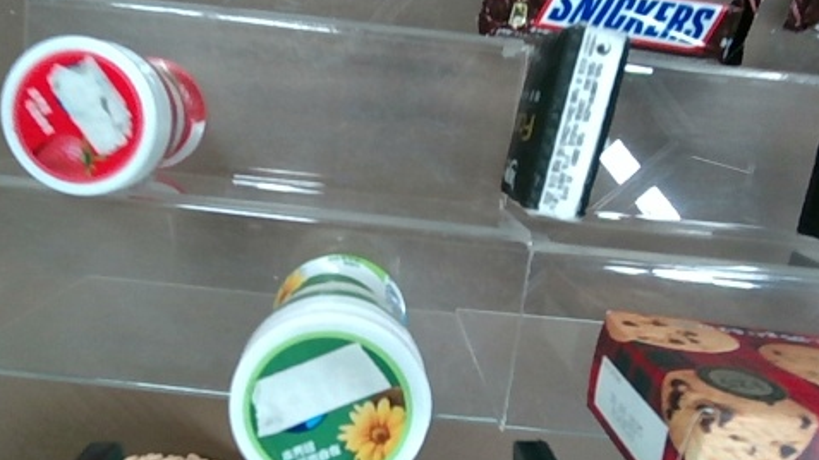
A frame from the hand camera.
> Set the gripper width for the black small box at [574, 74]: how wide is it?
about 0.037 metres
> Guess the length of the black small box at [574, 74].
about 0.073 metres
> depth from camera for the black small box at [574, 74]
about 0.253 metres
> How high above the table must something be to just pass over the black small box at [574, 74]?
about 0.143 metres
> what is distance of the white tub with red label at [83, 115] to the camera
about 0.226 metres
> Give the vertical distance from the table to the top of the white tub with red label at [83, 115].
about 0.172 metres
